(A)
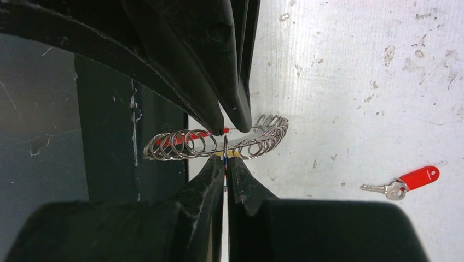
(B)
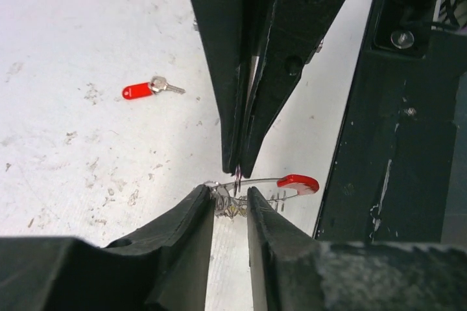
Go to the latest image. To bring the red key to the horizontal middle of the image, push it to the right.
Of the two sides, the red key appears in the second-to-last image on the right.
